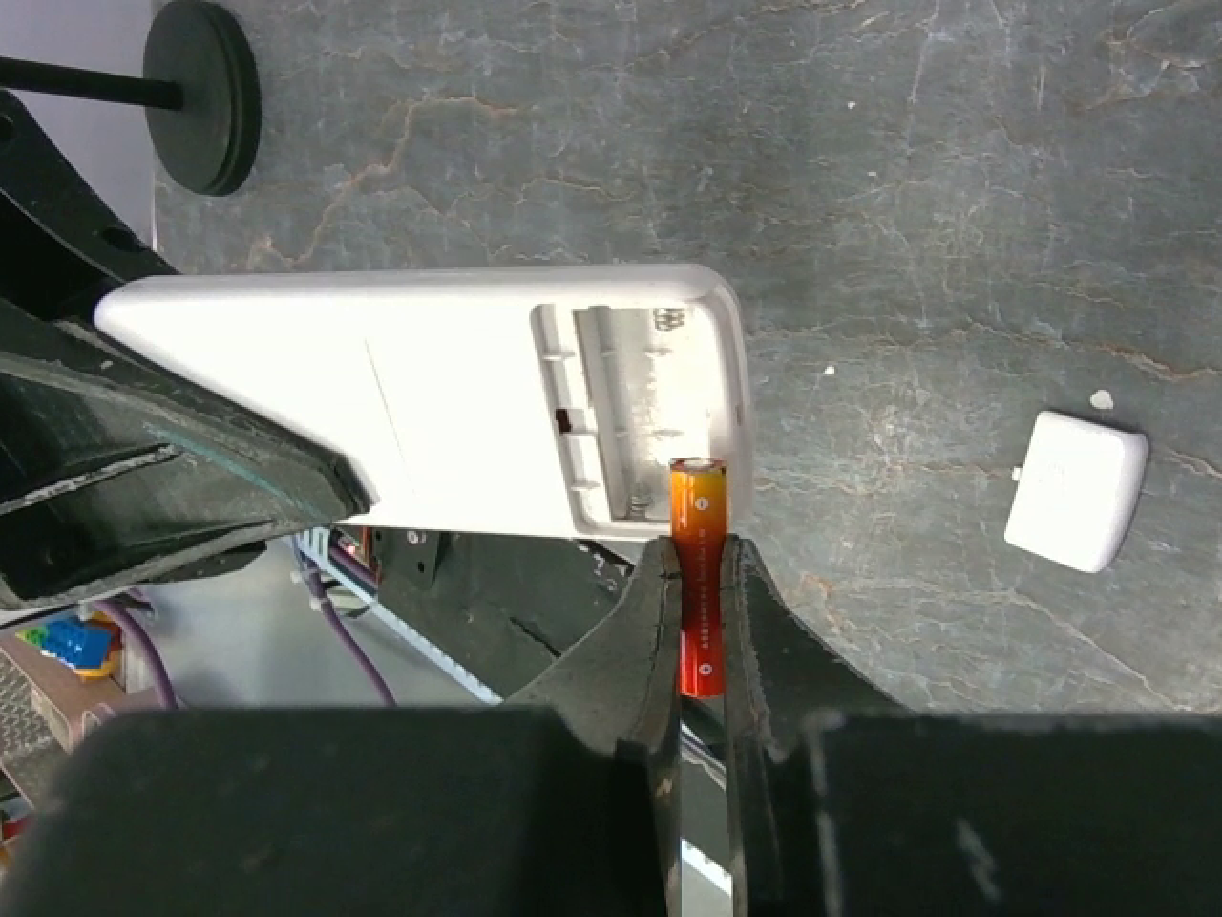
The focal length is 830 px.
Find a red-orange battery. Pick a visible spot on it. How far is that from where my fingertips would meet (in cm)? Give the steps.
Where the fingertips would meet: at (706, 556), depth ≈ 14.9 cm
Red-orange battery: at (697, 472), depth ≈ 13.9 cm
Forward = object depth − fingertip depth = 13.9 − 14.9 = -1.0 cm
Right of the fingertips ≈ -0.1 cm
Down from the fingertips ≈ -1.5 cm
Straight-line distance = √(forward² + right² + down²) = √((-1.0)² + (-0.1)² + (-1.5)²) = 1.8 cm
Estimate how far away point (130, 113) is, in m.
0.59
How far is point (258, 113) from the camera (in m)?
0.49
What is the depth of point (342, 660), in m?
0.55
